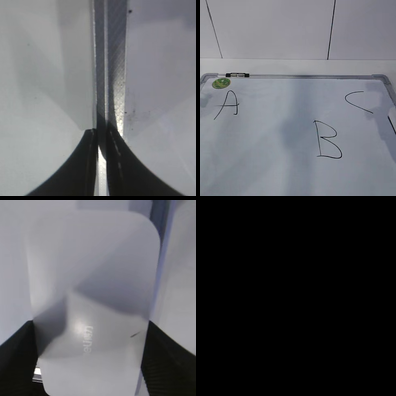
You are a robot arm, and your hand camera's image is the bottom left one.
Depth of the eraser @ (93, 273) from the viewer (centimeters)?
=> About 9.2 centimeters.
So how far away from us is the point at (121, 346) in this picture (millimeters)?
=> About 109 millimeters.
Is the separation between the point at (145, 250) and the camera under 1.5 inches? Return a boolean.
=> False
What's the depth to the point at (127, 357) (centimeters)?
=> About 11.4 centimeters.
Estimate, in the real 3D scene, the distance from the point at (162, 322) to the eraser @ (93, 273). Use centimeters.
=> About 15.9 centimeters.
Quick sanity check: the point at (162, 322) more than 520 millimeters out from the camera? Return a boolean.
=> False
